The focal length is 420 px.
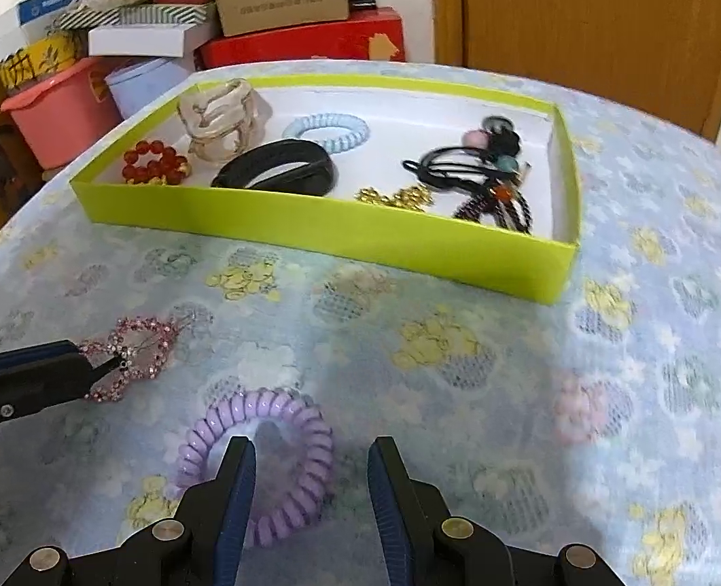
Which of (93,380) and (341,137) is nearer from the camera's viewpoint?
(93,380)

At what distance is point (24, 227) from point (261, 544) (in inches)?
12.00

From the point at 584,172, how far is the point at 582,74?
0.872 meters

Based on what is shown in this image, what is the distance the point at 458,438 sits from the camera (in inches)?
5.03

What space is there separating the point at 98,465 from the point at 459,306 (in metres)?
0.153

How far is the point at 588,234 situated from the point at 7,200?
99.2cm

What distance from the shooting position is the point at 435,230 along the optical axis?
0.157 metres

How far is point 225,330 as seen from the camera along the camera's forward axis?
163 millimetres

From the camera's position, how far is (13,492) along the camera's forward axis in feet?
0.366

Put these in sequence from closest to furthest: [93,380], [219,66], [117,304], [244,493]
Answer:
[244,493] < [93,380] < [117,304] < [219,66]

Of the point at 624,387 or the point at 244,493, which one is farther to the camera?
the point at 624,387

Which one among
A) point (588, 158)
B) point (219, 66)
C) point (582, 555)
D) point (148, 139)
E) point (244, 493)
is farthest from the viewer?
point (219, 66)

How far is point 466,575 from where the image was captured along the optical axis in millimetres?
60

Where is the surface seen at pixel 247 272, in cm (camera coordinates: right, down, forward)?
(-5.1, -1.0, 18.5)

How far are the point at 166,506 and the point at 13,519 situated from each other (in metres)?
0.075

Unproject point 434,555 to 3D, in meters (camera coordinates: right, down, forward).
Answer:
(0.016, 0.050, 0.069)

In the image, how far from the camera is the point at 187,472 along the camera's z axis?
12.1 cm

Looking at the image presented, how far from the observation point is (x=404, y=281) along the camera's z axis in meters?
0.176

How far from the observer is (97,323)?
0.561 ft

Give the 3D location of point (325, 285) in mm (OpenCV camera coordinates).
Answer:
(-15, -3, 176)

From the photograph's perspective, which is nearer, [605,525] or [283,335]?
[605,525]

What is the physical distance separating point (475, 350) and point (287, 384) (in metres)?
0.070

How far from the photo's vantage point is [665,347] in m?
0.146
